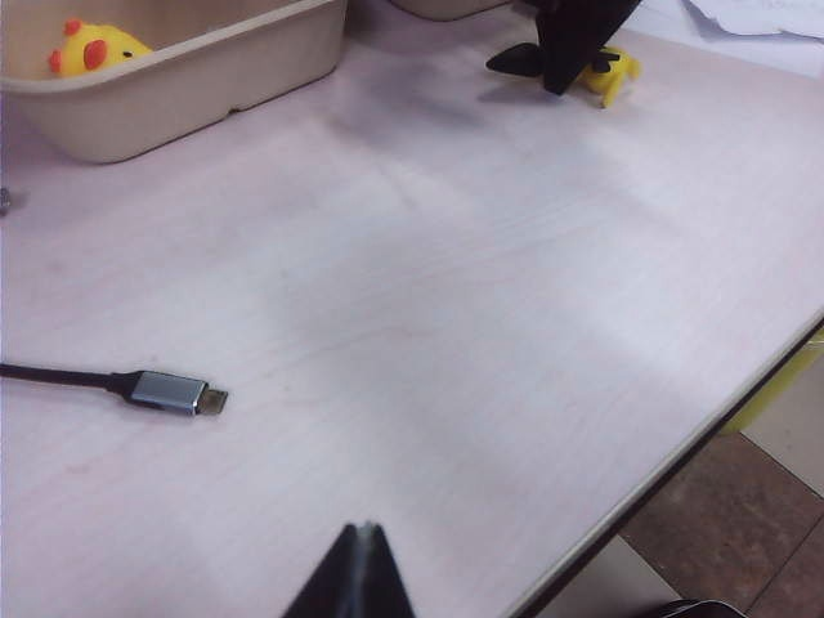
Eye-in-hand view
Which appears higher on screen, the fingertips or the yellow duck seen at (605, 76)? the yellow duck seen at (605, 76)
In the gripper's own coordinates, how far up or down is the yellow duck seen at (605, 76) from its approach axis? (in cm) 3.9 centimeters up
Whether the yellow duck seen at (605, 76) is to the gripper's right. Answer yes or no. yes
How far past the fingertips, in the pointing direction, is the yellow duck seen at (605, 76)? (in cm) roughly 25.6 centimeters
